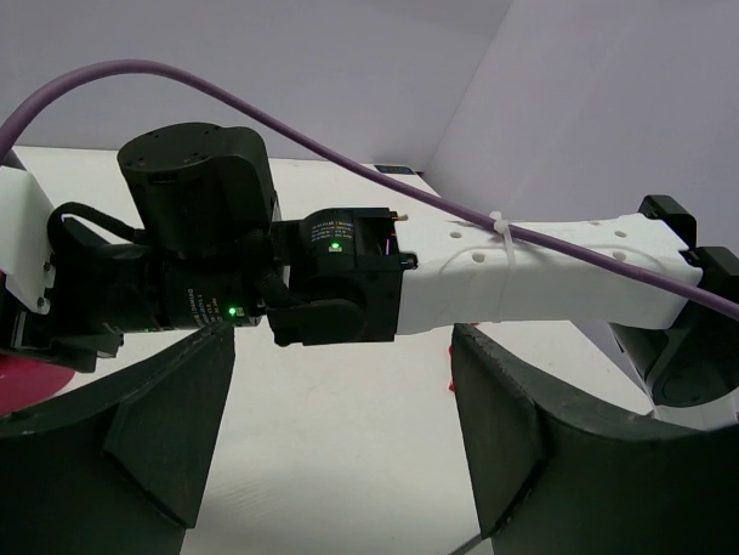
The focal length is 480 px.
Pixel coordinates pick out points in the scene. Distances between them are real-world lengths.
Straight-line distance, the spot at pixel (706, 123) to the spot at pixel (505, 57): 40 centimeters.
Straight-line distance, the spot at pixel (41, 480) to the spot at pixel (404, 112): 102 centimeters.
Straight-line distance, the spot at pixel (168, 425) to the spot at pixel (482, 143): 104 centimeters.
